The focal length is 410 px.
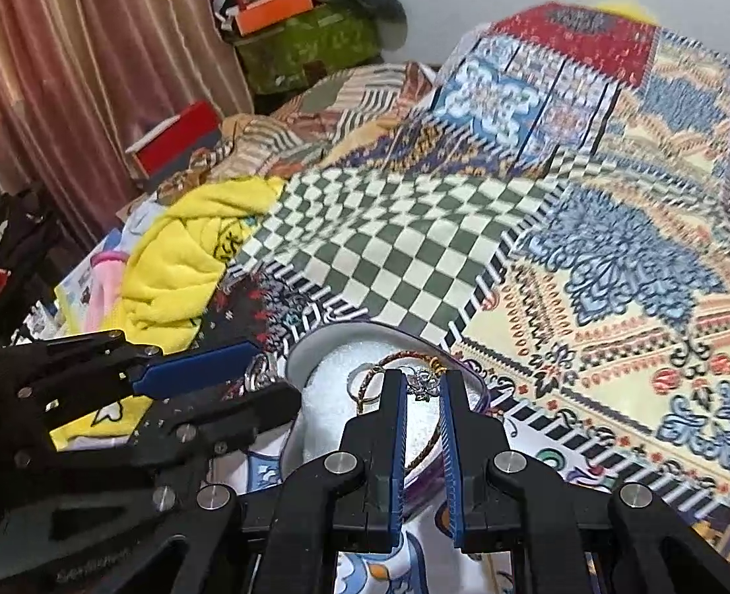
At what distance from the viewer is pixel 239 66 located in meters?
1.52

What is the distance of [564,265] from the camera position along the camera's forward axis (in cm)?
20.4

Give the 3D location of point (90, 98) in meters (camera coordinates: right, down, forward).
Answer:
(-1.138, -0.767, 1.228)

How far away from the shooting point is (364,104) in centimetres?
91.6

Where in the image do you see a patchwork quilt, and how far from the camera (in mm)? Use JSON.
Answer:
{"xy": [627, 256], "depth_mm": 196}

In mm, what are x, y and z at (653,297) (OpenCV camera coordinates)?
(151, 1, 176)

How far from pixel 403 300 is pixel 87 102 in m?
1.70

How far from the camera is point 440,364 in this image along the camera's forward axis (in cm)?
19.0

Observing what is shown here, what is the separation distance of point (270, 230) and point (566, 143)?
346mm

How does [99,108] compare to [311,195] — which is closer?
[311,195]

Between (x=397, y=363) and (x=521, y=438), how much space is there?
0.239ft

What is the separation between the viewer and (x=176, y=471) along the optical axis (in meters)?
0.10

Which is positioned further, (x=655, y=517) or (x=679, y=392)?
(x=679, y=392)

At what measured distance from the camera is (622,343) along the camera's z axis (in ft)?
0.56

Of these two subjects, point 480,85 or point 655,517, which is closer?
point 655,517

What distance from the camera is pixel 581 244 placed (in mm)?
213

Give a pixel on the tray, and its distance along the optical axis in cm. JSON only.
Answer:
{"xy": [319, 349], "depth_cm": 21.4}

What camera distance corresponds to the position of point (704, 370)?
0.486 ft

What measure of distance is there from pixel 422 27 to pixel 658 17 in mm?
917

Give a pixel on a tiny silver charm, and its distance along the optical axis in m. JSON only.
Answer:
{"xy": [424, 382], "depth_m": 0.190}
